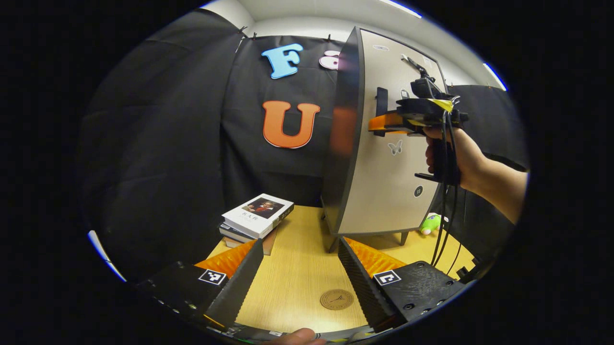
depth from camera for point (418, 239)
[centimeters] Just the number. 50.3
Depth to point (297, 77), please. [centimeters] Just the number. 70.3
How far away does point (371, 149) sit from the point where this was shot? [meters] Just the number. 0.344
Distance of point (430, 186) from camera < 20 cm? No.
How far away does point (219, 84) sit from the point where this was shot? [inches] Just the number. 22.8
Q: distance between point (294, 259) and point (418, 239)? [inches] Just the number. 22.2
